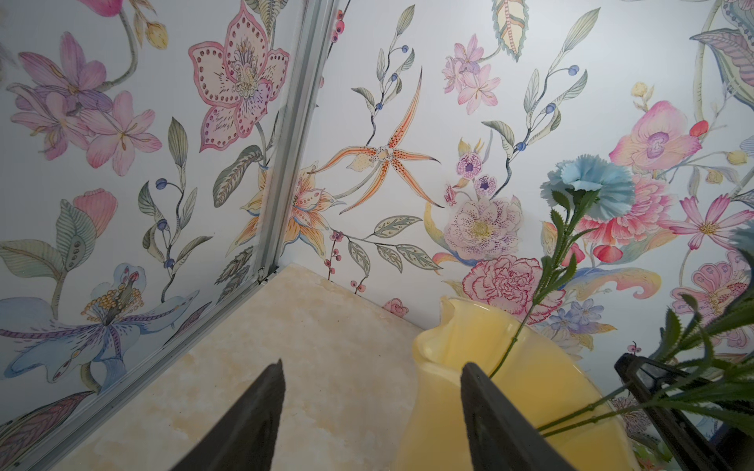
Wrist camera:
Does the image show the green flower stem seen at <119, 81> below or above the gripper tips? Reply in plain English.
In the image, the green flower stem seen at <119, 81> is above the gripper tips.
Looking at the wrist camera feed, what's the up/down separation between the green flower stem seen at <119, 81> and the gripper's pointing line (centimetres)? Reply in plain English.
You need 9.2 cm up.
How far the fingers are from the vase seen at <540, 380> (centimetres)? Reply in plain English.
18.8 cm away.
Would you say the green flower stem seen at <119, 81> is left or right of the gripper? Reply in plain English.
Left, as far as I can tell.
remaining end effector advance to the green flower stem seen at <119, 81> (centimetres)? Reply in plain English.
Close to 18.0 cm.
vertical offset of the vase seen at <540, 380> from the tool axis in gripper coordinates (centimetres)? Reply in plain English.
Move 10.8 cm down.
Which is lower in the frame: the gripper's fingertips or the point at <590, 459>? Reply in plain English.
The point at <590, 459> is lower in the frame.
